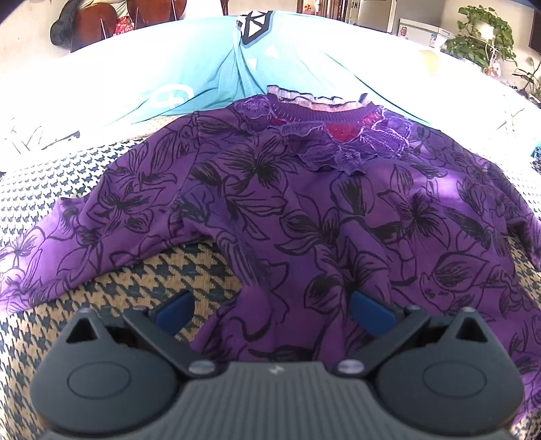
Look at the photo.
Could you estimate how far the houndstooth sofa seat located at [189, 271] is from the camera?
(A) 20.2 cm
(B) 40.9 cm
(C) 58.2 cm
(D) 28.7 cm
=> A
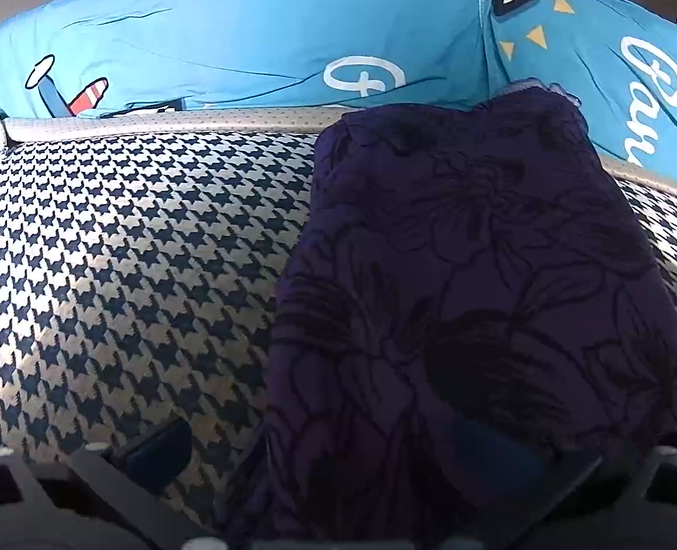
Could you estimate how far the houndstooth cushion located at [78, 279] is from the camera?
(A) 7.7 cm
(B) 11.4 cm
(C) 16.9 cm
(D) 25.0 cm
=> D
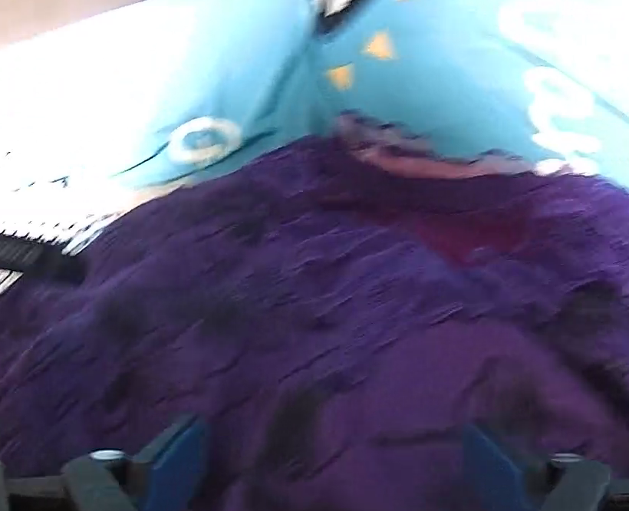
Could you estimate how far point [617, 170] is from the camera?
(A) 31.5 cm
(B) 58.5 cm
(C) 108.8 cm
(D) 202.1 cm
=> A
